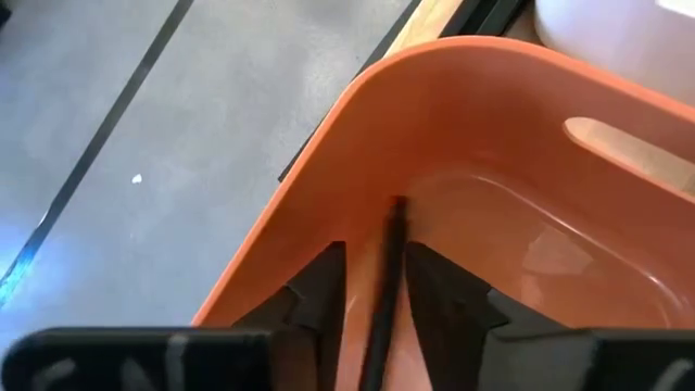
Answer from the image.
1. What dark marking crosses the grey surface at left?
Stripe
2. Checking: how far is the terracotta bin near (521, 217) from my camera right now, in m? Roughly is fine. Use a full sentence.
From the lens, the terracotta bin near (521, 217) is about 0.14m away.
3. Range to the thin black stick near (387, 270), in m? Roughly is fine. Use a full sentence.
The camera sees the thin black stick near (387, 270) at a depth of 0.15m.
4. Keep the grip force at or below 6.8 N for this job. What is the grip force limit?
6.8 N
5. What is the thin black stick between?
The two gripper fingers
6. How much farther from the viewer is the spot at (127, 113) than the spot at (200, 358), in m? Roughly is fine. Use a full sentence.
The spot at (127, 113) is more remote from the camera than the spot at (200, 358) by 1.30m.
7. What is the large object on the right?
It is an orange bin with a handle slot.
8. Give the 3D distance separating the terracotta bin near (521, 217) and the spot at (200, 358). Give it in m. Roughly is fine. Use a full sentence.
In the real scene, the terracotta bin near (521, 217) and the spot at (200, 358) are separated by 0.14m, point to point.
